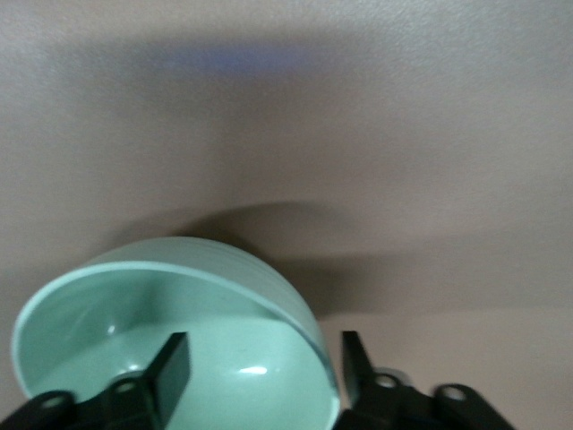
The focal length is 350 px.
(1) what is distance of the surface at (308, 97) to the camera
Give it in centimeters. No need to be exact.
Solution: Roughly 14 cm from the viewpoint.
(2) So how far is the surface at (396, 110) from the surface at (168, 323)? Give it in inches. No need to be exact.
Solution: roughly 6 in
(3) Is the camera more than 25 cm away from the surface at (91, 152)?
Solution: Nope.
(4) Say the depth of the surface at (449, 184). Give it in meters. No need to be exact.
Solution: It's about 0.15 m away.
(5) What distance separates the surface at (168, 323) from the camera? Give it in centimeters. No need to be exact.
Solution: Maybe 19 cm.
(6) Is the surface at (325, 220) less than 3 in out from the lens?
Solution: Nope.
